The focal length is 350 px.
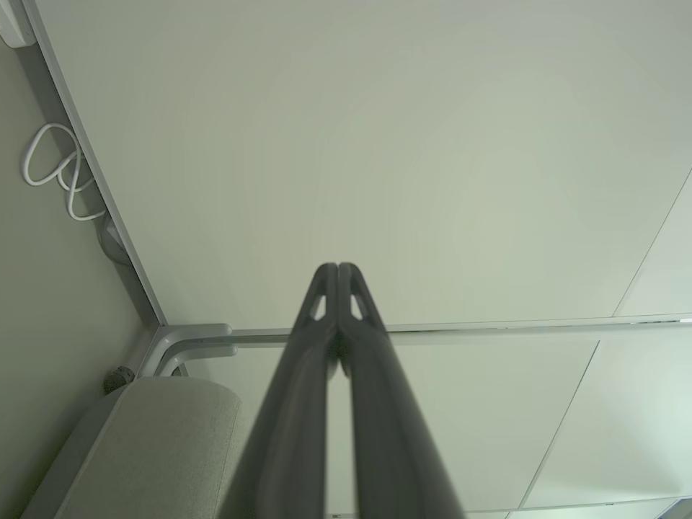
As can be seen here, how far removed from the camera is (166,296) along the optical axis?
0.853m

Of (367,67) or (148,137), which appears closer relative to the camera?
(367,67)

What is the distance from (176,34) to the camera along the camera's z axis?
537 mm

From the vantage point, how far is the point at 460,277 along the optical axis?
2.708ft

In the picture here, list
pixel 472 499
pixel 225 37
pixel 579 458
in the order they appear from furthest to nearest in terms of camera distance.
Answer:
1. pixel 472 499
2. pixel 579 458
3. pixel 225 37

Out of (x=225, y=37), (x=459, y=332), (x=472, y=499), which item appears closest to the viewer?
(x=225, y=37)

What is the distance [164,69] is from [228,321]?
1.898 feet

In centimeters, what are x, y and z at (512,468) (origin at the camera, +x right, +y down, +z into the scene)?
(61.9, 77.8, 130.9)

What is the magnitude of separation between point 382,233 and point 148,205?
19.11 inches

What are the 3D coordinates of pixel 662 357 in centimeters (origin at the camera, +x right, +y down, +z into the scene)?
(88.4, 27.4, 96.0)

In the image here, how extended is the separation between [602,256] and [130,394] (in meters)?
1.025

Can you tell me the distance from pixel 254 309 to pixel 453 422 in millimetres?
739

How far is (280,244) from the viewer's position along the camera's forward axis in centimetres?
76.9

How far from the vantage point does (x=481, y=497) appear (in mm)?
1435

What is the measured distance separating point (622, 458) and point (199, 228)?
1662 mm

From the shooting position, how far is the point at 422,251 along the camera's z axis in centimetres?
78.4

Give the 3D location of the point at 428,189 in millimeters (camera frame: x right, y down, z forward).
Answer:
(164, -140, 696)

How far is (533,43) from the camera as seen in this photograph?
0.549m

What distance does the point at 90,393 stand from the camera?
2.376 ft

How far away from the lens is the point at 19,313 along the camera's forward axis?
567mm

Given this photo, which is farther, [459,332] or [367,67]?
[459,332]

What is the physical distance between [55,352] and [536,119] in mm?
973

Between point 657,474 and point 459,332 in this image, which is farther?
point 657,474
